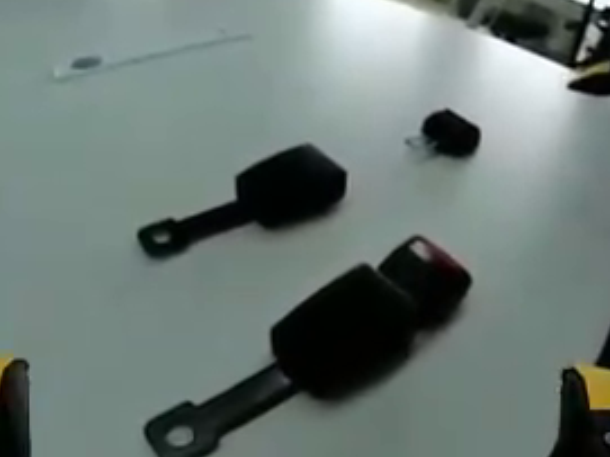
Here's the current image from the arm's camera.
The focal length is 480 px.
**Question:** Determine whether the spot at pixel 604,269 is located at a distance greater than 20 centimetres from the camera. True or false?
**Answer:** True.

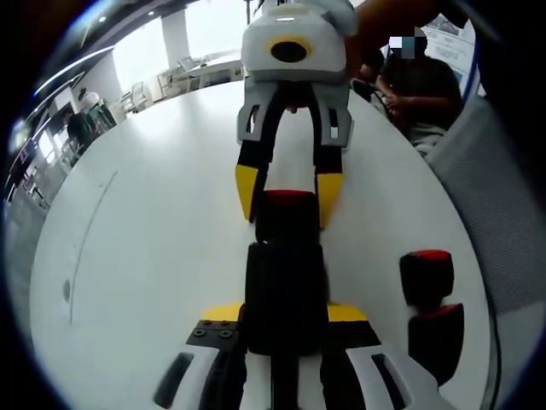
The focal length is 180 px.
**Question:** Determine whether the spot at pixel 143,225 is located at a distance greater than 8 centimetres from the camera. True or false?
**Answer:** True.

